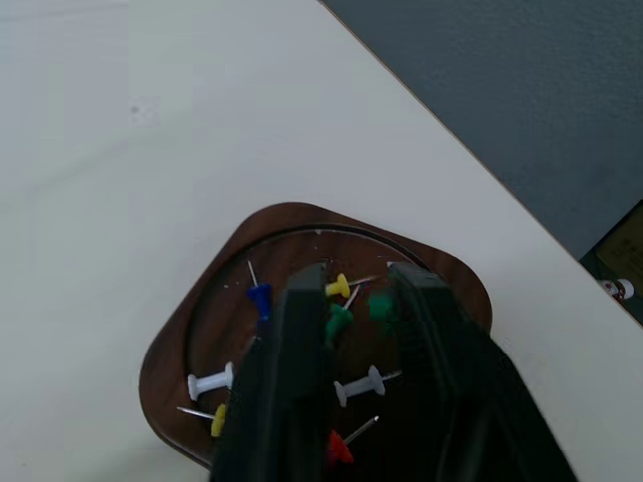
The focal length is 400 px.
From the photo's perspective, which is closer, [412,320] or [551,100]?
[412,320]

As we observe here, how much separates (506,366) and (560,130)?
0.542m

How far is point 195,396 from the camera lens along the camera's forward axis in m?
0.121

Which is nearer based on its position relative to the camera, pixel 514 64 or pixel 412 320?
pixel 412 320

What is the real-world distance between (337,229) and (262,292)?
4.0 centimetres

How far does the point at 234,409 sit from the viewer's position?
62 mm

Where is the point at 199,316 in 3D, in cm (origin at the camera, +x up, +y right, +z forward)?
(-2.7, -4.0, 13.6)

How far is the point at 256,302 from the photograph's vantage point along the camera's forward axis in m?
0.140

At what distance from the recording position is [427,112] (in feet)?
0.745

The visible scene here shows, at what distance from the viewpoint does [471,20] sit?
1.439 ft

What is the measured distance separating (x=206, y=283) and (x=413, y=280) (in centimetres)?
8.5

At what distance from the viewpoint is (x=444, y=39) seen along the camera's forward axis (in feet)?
1.516

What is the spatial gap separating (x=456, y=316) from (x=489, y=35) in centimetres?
47.8

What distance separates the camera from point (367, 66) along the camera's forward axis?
0.251 m

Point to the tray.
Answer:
(196, 332)

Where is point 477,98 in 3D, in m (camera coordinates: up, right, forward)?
(0.179, 0.208, 0.500)

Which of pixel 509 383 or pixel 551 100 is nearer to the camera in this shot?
pixel 509 383

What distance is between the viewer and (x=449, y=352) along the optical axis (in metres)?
0.066
